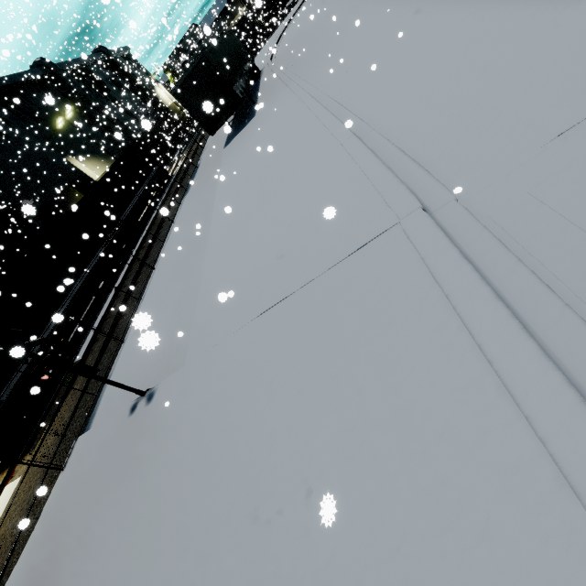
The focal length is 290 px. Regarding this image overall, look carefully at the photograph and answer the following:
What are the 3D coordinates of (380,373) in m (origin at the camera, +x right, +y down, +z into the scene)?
(0.93, 0.86, 3.13)

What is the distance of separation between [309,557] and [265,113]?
16749mm

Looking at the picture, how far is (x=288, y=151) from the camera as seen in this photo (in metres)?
9.14

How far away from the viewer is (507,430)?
2186mm

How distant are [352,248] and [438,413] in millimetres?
2634

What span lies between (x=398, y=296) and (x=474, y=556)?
2.30 m

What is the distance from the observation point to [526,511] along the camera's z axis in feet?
6.29

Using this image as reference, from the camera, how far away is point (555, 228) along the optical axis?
9.80 ft

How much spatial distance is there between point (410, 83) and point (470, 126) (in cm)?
306

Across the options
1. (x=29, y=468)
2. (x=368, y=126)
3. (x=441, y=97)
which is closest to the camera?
(x=441, y=97)

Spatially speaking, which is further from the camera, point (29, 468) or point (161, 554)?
point (29, 468)

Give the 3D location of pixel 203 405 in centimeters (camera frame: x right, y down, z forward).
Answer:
(-151, 190, 496)

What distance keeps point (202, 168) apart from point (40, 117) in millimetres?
23928

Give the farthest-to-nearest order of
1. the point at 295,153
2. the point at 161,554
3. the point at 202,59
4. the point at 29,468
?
the point at 202,59
the point at 29,468
the point at 295,153
the point at 161,554

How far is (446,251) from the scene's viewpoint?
3.35 meters

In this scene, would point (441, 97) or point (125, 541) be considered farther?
point (441, 97)

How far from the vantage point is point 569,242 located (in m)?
2.83

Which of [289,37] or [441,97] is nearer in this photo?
[441,97]

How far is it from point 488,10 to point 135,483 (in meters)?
11.6

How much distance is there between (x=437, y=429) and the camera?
250 centimetres

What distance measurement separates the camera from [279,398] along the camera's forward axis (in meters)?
3.88

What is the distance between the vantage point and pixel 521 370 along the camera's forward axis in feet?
7.54

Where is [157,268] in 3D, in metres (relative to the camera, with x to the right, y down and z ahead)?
(-6.18, -1.10, 13.31)
